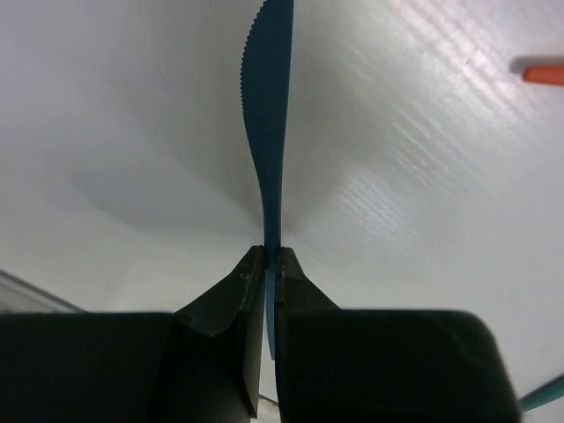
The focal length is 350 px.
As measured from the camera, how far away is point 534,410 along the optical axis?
0.230 meters

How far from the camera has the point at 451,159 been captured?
131 mm

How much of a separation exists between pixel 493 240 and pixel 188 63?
145mm

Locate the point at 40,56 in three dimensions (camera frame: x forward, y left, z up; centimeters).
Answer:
(12.3, 8.8, 5.7)

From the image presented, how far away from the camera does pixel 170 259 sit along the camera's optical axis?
0.179 metres

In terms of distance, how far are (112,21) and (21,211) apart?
11.0cm

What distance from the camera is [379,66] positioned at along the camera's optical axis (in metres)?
0.114

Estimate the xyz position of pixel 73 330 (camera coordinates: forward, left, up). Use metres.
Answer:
(0.034, 0.021, -0.011)

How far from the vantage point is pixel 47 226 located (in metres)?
0.173

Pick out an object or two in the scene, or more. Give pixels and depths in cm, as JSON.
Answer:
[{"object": "blue knife", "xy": [267, 132], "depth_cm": 11.6}]

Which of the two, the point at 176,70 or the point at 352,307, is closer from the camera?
the point at 176,70

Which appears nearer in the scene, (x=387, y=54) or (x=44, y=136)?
(x=387, y=54)

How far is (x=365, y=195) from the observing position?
14.4 cm

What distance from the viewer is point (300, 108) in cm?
12.5

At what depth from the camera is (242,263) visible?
0.393 feet

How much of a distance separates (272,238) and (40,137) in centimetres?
10.6

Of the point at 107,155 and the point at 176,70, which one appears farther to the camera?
the point at 107,155

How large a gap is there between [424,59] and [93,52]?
0.113 metres
